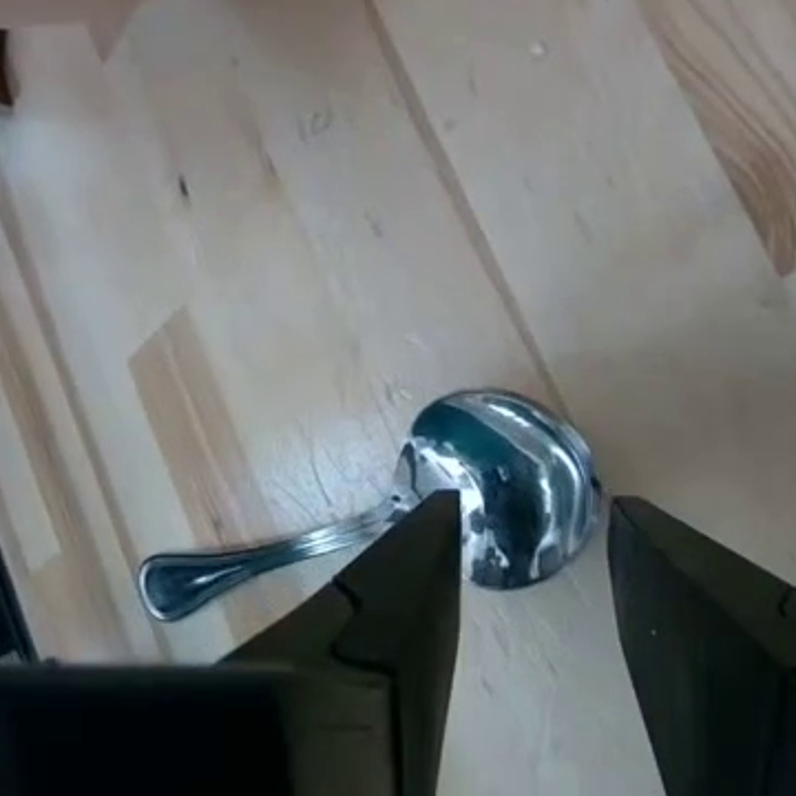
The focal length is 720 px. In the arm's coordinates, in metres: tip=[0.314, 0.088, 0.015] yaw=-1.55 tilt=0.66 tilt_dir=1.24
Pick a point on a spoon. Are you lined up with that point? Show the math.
Spoon: at (505, 491)
Where the gripper would land if lowered vertically: (617, 484)
Gap right in the image ≈ -0.015 m
Gap up in the image ≈ -0.002 m
Image right, in the arm's axes = (cos(yaw), sin(yaw)) = (cos(-1.55), sin(-1.55)) = (0.021, -1.000)
Image up, in the arm's axes = (-sin(yaw), cos(yaw)) = (1.000, 0.021)
Move = gap right · image right + gap up · image up = -0.015 · (0.021, -1.000) + (-0.002) · (1.000, 0.021) = (-0.002, 0.015) m
Target = tip + move = (0.314, 0.088) + (-0.002, 0.015) = (0.312, 0.103) m
Distance to move = √((-0.002)² + 0.015²) = 0.015 m
Lined up (within 0.02 m)? 0.015 < 0.02, so yes
